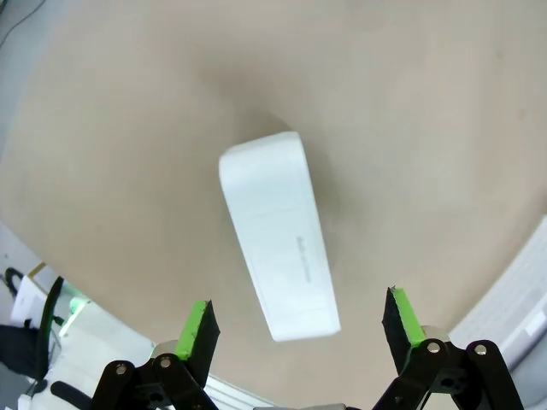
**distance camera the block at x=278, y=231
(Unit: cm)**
16.9 centimeters

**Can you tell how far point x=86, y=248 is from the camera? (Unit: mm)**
253 millimeters

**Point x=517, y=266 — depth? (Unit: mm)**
258 millimeters

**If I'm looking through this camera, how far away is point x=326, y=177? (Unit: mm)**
234 millimeters

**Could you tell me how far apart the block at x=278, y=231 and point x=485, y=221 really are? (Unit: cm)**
21.3 centimeters

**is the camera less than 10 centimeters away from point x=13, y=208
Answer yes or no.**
No

